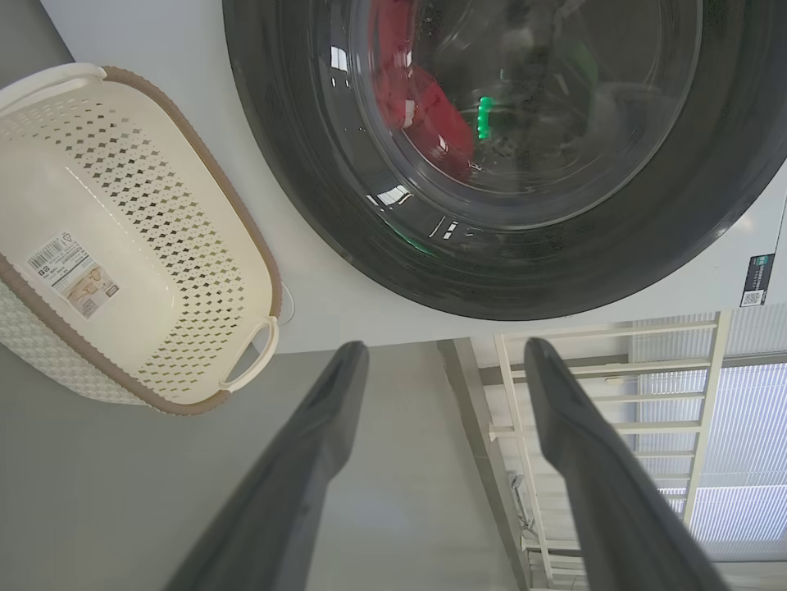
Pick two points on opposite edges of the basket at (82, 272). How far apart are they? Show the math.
True size ~ 24.3 cm
Edges: (10, 348), (204, 146)
Size in pixels = sqrt((204 - 10)**2 + (348 - 146)**2) = 280 px
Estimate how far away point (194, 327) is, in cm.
47.6
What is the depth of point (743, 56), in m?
0.28
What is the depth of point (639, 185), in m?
0.35
